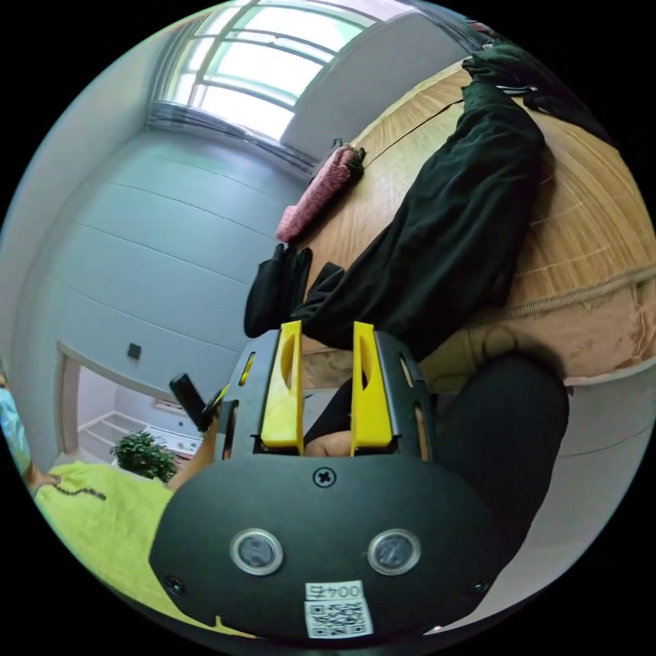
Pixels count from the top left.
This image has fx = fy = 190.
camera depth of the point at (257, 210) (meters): 1.574
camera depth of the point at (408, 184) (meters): 0.357
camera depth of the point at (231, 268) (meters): 1.390
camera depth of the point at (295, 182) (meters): 1.865
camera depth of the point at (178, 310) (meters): 1.131
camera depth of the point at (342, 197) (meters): 0.688
